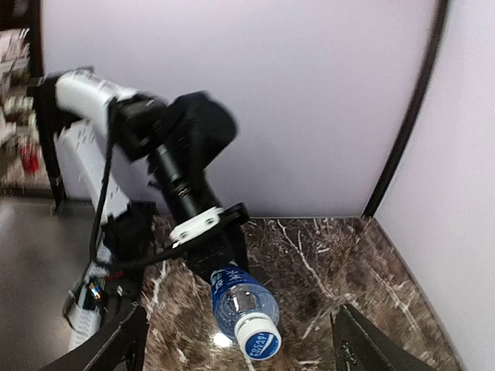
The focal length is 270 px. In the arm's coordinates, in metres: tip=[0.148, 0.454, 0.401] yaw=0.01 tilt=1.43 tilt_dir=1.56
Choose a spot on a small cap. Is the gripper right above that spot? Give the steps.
Small cap: at (258, 338)
Going straight down, the gripper lands: below the picture
Error right in the picture ≈ 0.025 m
Error up in the picture ≈ 0.029 m
Picture right, in the arm's axes = (cos(yaw), sin(yaw)) = (cos(0.01), sin(0.01)) = (1.000, 0.010)
Picture up, in the arm's axes = (-sin(yaw), cos(yaw)) = (-0.010, 1.000)
Move = error right · picture right + error up · picture up = 0.025 · (1.000, 0.010) + 0.029 · (-0.010, 1.000) = (0.025, 0.029) m
Target = tip + move = (0.148, 0.454) + (0.025, 0.029) = (0.173, 0.483) m
Distance to move = √(0.025² + 0.029²) = 0.038 m
Lined up (within 0.02 m)? 0.038 ≥ 0.02, so no
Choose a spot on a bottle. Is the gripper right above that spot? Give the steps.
Bottle: at (246, 313)
Going straight down, the gripper lands: below the picture
Error right in the picture ≈ 0.018 m
Error up in the picture ≈ 0.053 m
Picture right, in the arm's axes = (cos(yaw), sin(yaw)) = (cos(0.01), sin(0.01)) = (1.000, 0.010)
Picture up, in the arm's axes = (-sin(yaw), cos(yaw)) = (-0.010, 1.000)
Move = error right · picture right + error up · picture up = 0.018 · (1.000, 0.010) + 0.053 · (-0.010, 1.000) = (0.017, 0.053) m
Target = tip + move = (0.148, 0.454) + (0.017, 0.053) = (0.165, 0.507) m
Distance to move = √(0.017² + 0.053²) = 0.056 m
Lined up (within 0.02 m)? 0.056 ≥ 0.02, so no
